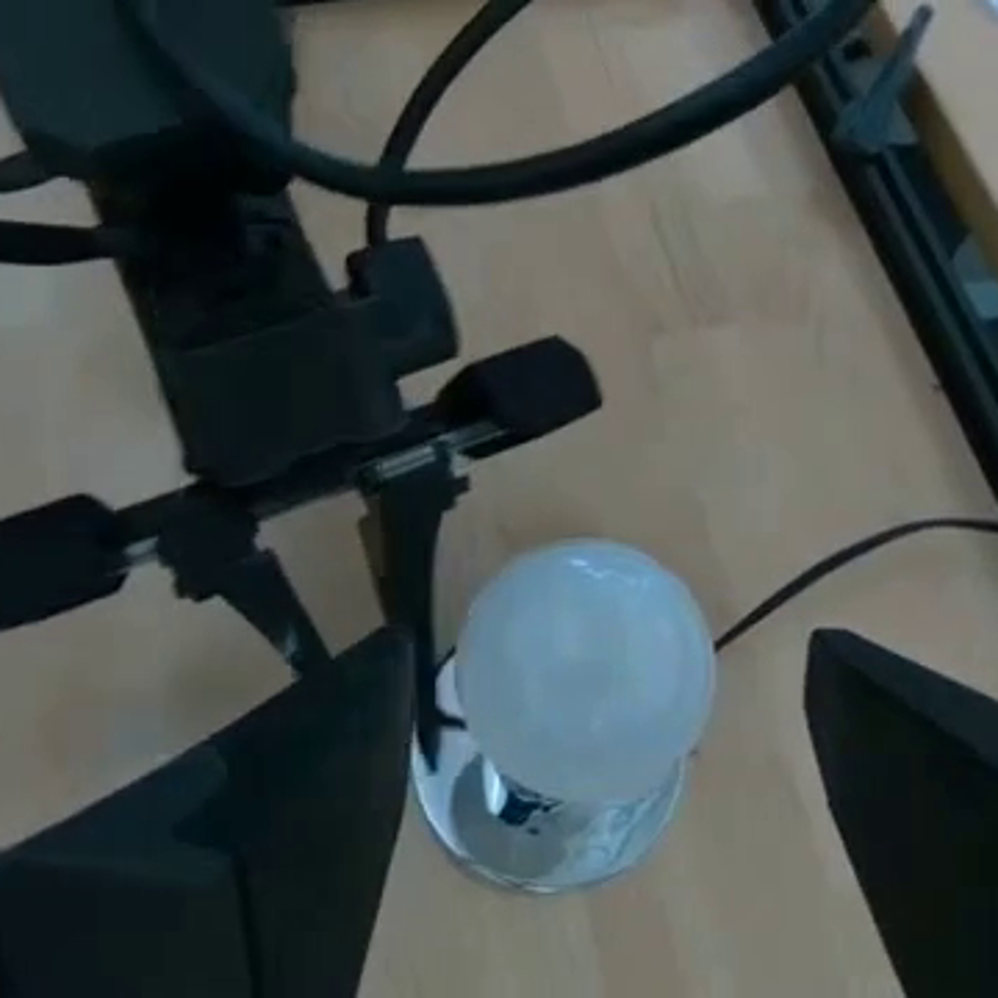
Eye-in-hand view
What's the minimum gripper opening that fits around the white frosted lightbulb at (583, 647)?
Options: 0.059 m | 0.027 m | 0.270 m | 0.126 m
0.059 m

